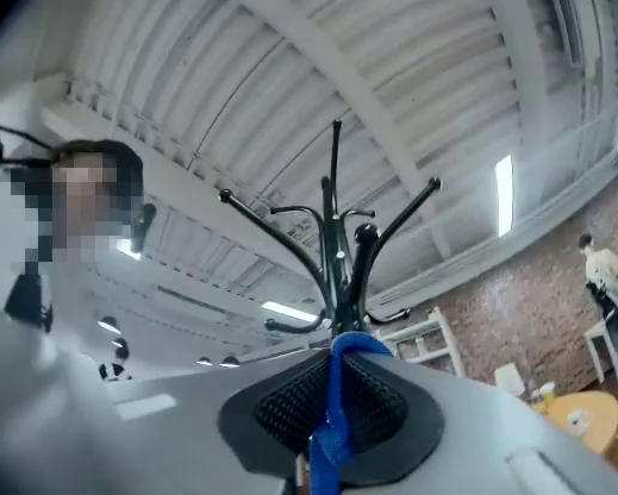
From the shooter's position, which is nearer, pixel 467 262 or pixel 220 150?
pixel 220 150

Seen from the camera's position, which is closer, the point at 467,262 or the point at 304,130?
the point at 304,130

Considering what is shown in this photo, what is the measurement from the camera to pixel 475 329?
5.942ft

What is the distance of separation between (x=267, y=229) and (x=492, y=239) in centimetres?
307.2

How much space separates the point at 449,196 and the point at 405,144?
3.853ft

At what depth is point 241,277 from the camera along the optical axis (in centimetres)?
293.6

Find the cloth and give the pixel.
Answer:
[331, 436]

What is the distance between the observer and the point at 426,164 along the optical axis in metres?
1.584

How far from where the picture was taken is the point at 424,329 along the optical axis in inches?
85.69

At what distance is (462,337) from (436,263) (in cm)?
142.1

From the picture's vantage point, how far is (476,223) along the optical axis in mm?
2113

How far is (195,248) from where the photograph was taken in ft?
7.875

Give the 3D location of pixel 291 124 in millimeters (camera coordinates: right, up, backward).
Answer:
(-173, 1021, -1375)

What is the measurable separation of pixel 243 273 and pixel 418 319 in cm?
300.2

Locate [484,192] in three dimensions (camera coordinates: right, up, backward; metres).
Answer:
(2.290, 0.805, -1.717)

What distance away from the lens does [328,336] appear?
3.699m

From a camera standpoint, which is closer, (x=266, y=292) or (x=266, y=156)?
(x=266, y=156)

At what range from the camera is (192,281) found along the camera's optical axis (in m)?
2.886
